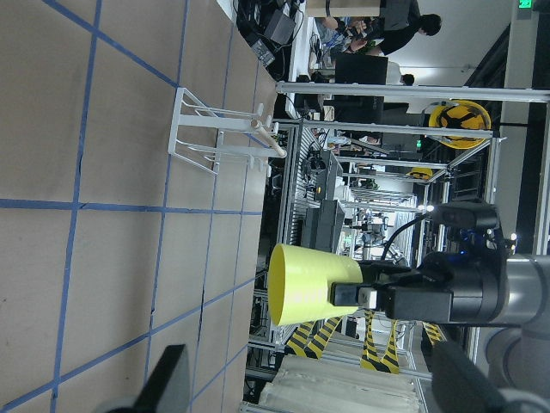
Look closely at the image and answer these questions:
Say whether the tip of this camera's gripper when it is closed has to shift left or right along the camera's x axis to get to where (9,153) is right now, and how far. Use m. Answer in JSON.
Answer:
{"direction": "left", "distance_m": 0.305}

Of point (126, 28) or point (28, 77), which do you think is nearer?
point (28, 77)

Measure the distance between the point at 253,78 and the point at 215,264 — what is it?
1.847 ft

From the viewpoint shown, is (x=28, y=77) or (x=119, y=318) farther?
(x=119, y=318)

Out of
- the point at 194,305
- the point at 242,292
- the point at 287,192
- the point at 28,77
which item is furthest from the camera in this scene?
the point at 287,192

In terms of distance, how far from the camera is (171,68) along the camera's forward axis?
2.432 feet

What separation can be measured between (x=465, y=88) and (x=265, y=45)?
660 millimetres

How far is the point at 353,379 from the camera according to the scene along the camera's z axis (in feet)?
7.66

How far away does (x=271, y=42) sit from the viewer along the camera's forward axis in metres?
1.30

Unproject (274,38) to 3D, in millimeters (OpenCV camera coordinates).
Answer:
(-9, -543, 1275)

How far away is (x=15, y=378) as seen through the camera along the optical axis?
47.1cm

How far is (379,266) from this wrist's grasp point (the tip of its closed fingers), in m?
0.30

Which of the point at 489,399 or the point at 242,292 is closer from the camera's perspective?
the point at 489,399

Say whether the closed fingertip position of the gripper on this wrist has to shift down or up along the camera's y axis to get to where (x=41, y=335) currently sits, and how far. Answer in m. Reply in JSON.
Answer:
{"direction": "down", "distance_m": 0.105}

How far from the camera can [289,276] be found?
35.2 centimetres

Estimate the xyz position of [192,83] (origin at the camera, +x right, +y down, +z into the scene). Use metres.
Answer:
(-0.176, -0.256, 0.823)

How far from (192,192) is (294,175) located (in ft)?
3.91

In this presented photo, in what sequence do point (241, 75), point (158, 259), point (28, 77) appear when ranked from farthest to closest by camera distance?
point (241, 75) > point (158, 259) > point (28, 77)

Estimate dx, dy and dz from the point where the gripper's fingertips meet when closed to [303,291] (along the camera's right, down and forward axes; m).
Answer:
(0.011, 0.017, 0.198)

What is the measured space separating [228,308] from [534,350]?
0.91m

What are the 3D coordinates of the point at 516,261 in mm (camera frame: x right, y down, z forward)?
(237, 53, 395)

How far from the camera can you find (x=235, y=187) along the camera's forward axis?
115.6 cm

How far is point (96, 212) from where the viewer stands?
58.2cm

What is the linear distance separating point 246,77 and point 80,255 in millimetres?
749

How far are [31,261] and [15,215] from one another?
6.3 centimetres

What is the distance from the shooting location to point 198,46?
2.740ft

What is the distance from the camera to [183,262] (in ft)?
2.88
